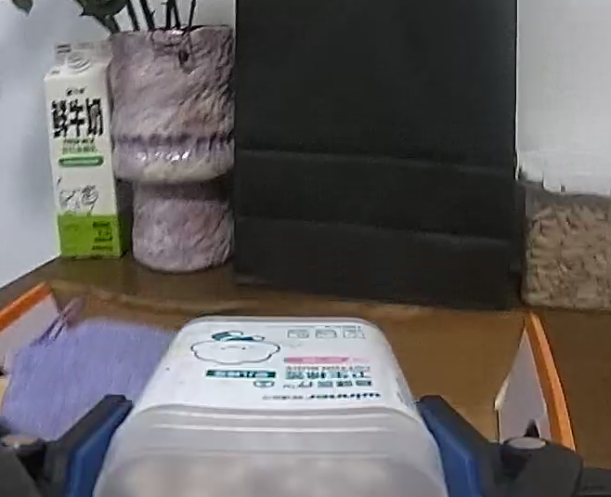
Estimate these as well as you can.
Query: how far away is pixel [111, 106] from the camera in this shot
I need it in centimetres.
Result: The scene depth at pixel [111, 106] is 68.4 centimetres.
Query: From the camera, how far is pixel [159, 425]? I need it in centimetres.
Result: Pixel [159, 425] is at a depth of 9.0 centimetres.
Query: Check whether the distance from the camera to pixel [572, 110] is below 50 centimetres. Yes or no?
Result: no
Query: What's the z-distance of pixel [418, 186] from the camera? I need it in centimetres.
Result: From the lens, pixel [418, 186] is about 58.3 centimetres away.
